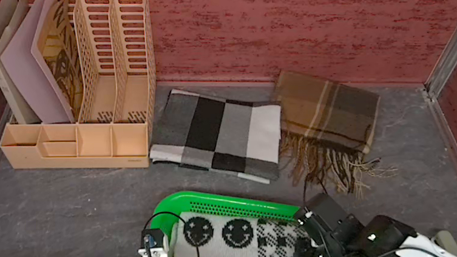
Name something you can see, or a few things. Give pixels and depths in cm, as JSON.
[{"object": "beige folder", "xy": [20, 113], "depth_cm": 99.3}, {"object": "lilac folder", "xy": [37, 91], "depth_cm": 100.4}, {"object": "yellow patterned book", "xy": [58, 51], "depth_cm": 101.1}]
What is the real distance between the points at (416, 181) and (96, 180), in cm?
75.6
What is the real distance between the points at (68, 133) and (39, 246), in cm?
25.7
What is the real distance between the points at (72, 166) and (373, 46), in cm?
83.7
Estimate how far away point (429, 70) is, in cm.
122.7
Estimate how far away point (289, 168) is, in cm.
105.5
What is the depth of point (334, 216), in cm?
64.1
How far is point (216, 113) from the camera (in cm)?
114.6
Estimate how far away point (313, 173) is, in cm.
105.1
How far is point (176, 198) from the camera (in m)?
0.894
